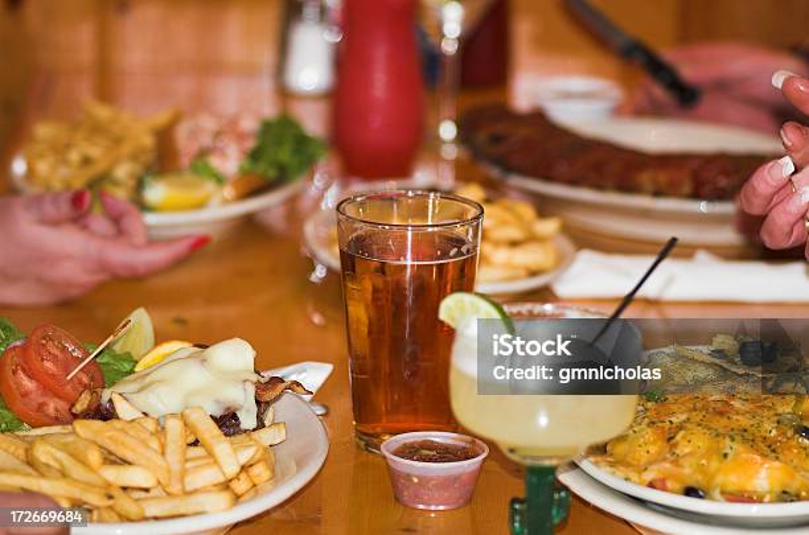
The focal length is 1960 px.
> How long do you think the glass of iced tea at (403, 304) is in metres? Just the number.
0.16
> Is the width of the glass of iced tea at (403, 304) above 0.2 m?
No
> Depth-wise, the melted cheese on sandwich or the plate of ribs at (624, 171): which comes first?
melted cheese on sandwich
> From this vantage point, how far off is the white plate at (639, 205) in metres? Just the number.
1.63
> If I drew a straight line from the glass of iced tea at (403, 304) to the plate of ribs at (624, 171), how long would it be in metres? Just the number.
0.46
